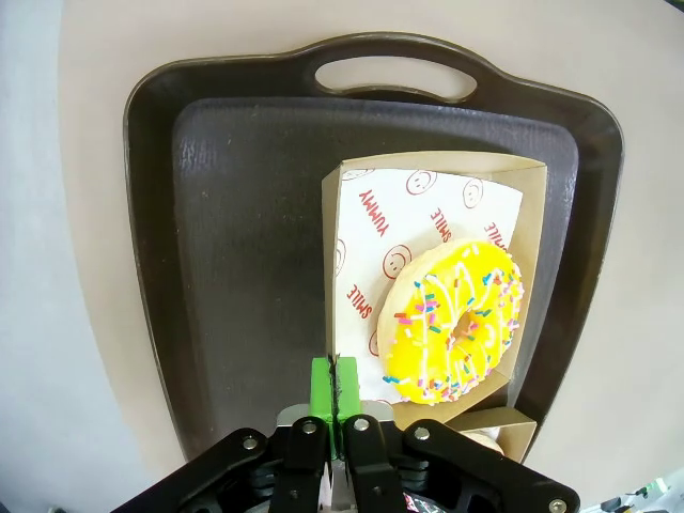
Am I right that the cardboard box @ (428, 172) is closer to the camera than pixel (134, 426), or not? Yes
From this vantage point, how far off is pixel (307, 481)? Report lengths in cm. 7.9 centimetres
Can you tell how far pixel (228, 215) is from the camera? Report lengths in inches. 8.6 inches
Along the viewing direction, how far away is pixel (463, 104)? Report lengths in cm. 19.6 centimetres
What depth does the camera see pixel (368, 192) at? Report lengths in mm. 145 millimetres
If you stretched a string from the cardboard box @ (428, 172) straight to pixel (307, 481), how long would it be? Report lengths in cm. 12.2 centimetres
